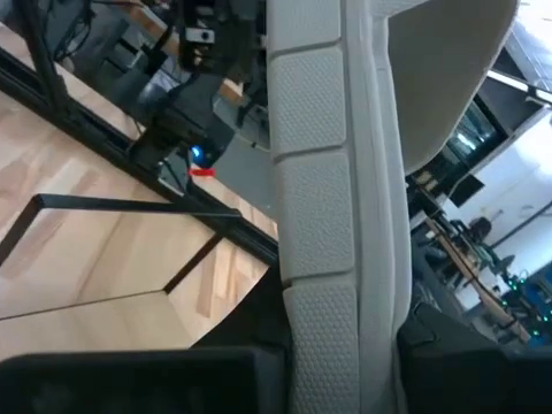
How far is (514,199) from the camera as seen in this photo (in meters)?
3.999

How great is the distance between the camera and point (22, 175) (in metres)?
0.472

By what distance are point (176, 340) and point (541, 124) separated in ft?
15.740

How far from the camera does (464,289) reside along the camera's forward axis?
3314 millimetres

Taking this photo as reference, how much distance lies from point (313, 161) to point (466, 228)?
14.668ft

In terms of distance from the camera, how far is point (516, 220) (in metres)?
3.972

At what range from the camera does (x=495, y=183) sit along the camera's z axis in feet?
13.407

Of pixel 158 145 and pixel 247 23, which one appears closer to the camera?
pixel 247 23

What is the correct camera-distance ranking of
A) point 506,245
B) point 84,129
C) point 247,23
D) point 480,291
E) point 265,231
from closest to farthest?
point 247,23 → point 84,129 → point 265,231 → point 480,291 → point 506,245

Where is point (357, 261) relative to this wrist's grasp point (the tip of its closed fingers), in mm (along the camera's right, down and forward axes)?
(-1, -7, -39)

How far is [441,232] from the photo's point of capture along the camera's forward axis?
3773mm

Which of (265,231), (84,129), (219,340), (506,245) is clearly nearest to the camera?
(219,340)

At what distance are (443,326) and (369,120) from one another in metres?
0.040

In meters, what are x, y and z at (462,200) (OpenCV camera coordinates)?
(2.099, -0.072, 4.084)

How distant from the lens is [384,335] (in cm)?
6.5

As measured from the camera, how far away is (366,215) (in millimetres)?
71

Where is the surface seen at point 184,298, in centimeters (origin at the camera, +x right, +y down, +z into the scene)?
(-12.3, 12.4, 51.5)

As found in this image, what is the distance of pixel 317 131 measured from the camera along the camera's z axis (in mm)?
74

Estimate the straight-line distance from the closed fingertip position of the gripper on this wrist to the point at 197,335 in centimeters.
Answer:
42.0

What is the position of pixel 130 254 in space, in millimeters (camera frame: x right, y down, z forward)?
(-192, 63, 505)

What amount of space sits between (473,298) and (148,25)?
3248mm

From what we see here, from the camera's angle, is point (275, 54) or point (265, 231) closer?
point (275, 54)

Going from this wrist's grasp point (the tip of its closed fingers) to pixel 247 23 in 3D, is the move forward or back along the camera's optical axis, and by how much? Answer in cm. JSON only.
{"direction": "forward", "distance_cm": 16.9}

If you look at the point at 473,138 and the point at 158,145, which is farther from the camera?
the point at 473,138

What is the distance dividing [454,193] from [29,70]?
422.9 centimetres

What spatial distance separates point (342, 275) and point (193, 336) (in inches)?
17.76

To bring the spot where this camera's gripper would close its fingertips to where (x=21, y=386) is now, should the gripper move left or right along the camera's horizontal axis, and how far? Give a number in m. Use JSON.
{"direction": "left", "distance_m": 0.040}
